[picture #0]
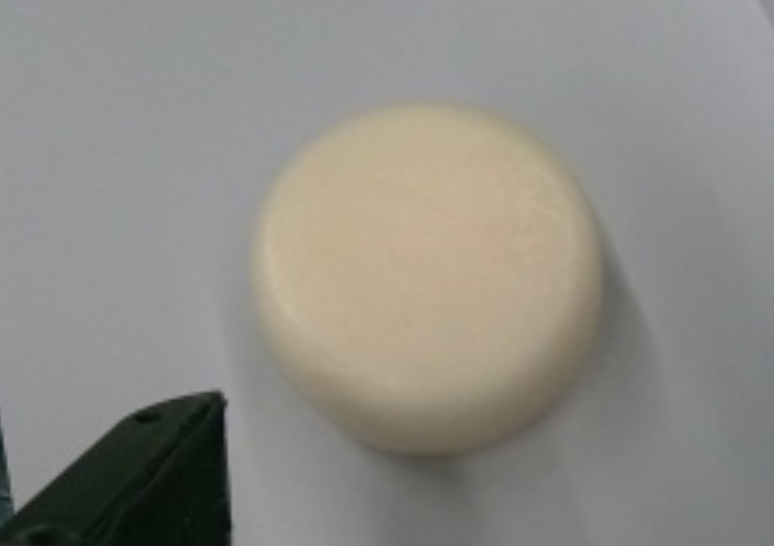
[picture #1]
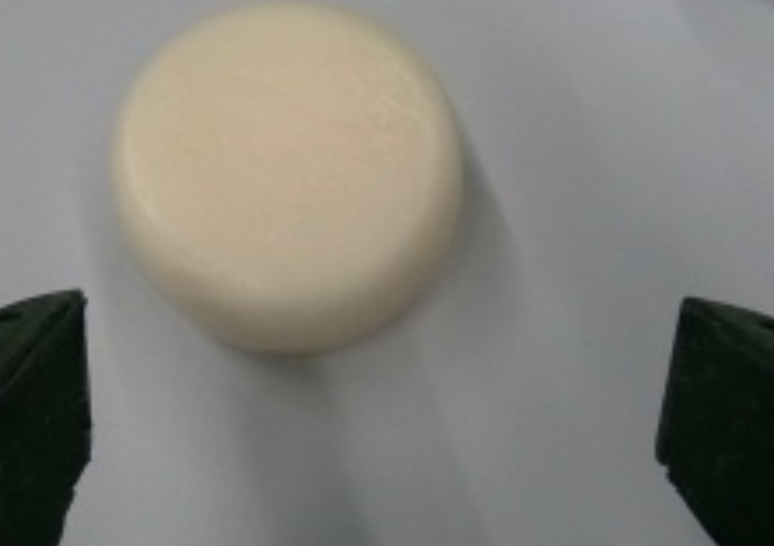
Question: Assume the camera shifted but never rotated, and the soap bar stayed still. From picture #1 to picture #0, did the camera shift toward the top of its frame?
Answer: yes

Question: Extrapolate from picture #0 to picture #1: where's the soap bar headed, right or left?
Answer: left

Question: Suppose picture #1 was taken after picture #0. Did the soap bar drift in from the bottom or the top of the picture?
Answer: the bottom

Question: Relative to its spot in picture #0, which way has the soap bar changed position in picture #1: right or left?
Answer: left

